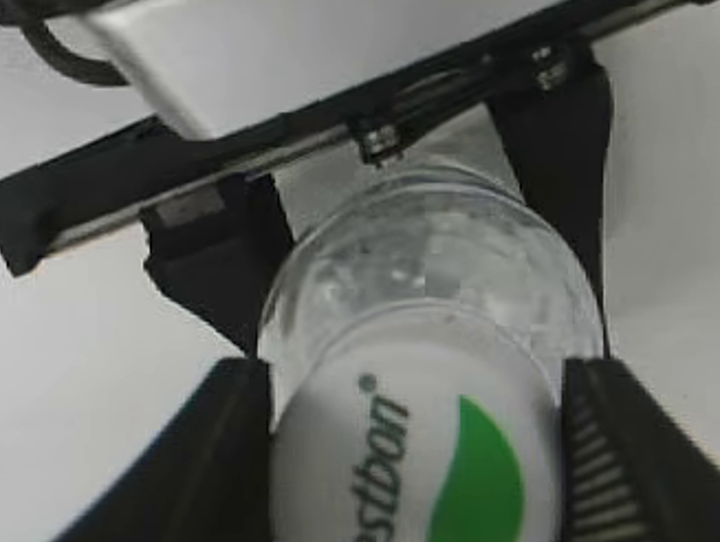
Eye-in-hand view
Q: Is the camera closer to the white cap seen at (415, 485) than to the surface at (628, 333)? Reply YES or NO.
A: YES
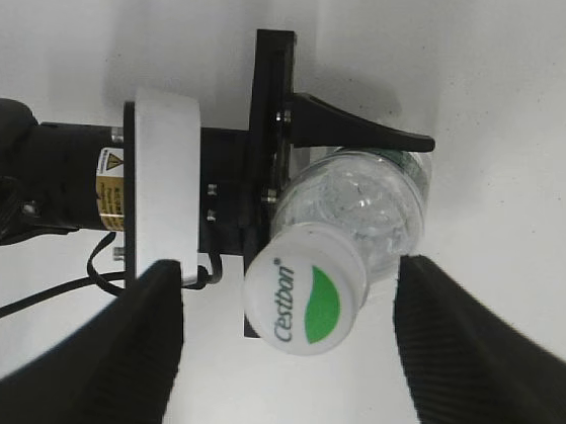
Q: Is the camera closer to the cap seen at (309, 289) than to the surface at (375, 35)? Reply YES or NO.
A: YES
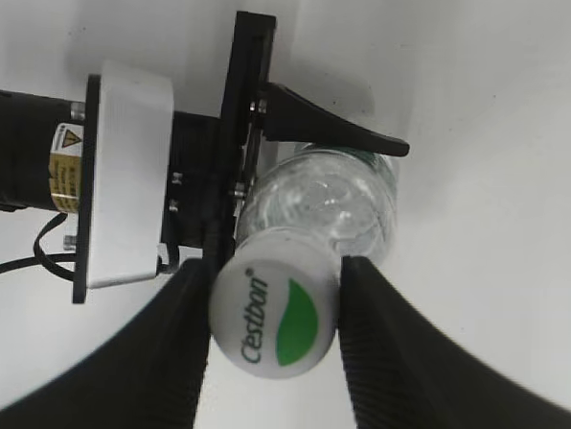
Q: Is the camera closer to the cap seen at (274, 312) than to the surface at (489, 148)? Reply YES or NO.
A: YES
